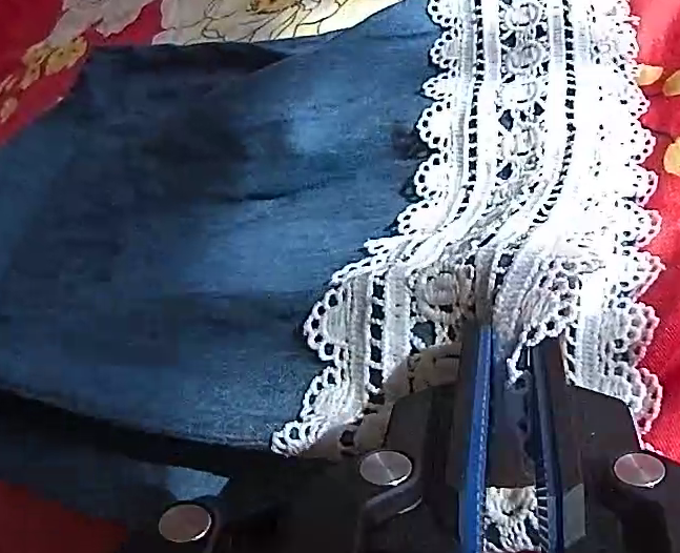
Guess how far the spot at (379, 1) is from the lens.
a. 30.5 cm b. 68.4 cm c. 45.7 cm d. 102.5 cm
a. 30.5 cm
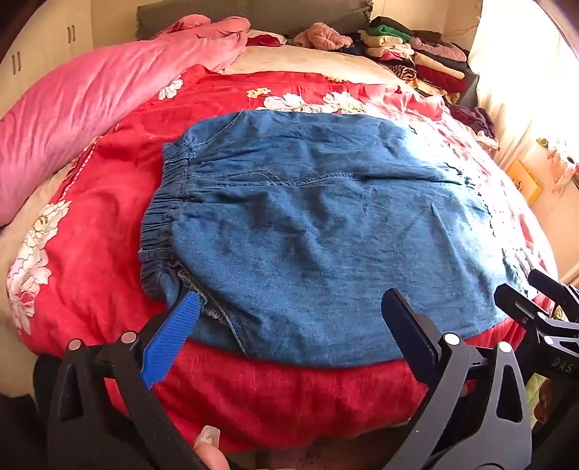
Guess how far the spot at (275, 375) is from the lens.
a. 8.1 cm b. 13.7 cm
b. 13.7 cm
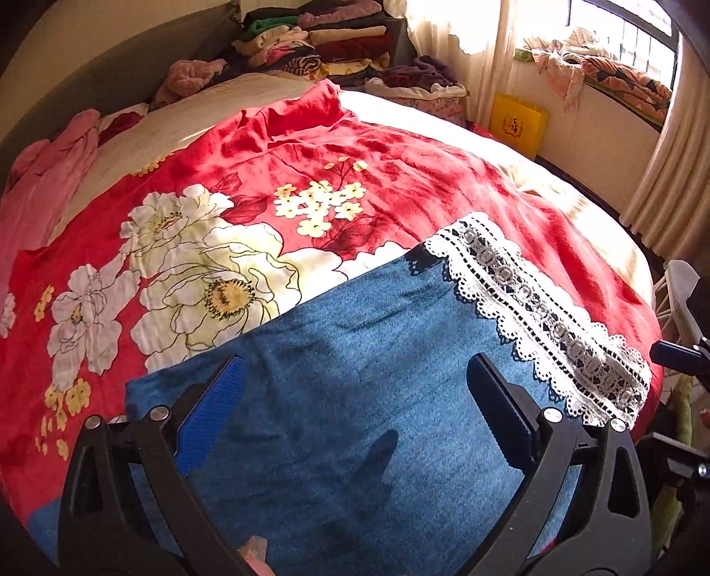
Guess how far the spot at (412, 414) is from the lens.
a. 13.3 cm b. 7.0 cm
a. 13.3 cm
